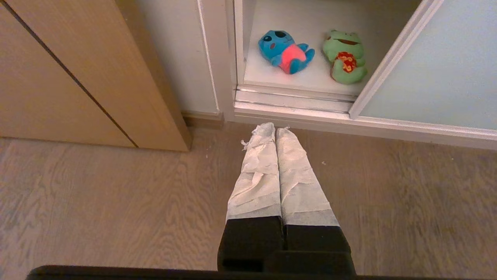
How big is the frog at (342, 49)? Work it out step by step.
Real size ≈ 17.8 cm
Opposite edges: (338, 31), (351, 83)
Size in pixels = √((351 − 338)² + (83 − 31)²) = 54 px
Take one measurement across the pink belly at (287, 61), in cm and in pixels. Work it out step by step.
Real size ≈ 8.3 cm
Opposite edges: (281, 68), (300, 49)
Size in pixels = √((300 − 281)² + (68 − 49)²) = 27 px
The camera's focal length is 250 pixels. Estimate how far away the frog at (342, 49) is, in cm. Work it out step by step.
Distance = focal length × real size / size in pixels = 250 × 17.8 / 54 = 82.4 cm
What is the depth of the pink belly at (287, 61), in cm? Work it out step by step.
Distance = focal length × real size / size in pixels = 250 × 8.3 / 27 = 76.9 cm
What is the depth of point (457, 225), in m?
0.72
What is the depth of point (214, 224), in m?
0.71
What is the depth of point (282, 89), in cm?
82.7
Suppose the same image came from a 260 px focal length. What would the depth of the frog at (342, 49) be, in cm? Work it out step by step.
Distance = focal length × real size / size in pixels = 260 × 17.8 / 54 = 85.7 cm
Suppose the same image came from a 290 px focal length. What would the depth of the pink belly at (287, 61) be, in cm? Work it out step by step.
Distance = focal length × real size / size in pixels = 290 × 8.3 / 27 = 89.1 cm
